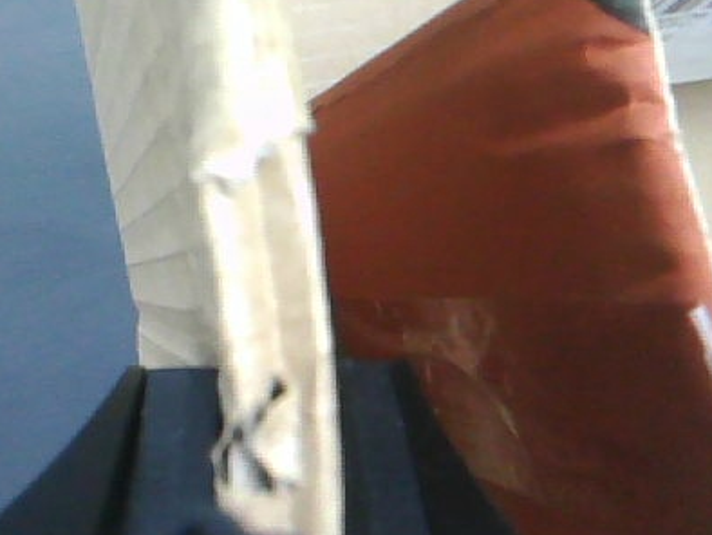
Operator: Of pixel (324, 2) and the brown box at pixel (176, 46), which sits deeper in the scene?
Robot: pixel (324, 2)
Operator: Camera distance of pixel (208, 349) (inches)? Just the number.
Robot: 3.9
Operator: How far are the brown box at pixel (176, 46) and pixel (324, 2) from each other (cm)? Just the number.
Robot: 19.5
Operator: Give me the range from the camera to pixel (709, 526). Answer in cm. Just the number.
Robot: 13.7
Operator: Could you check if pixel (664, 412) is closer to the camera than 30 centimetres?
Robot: Yes
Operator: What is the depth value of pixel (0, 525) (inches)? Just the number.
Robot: 3.0
